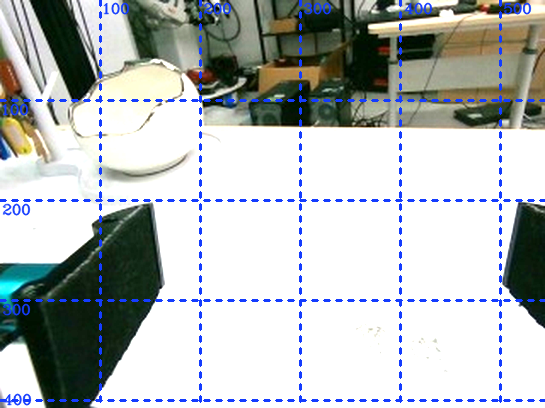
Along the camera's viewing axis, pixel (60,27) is 131cm out.
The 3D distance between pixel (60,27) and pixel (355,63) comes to 201cm.
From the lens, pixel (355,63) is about 273cm away.
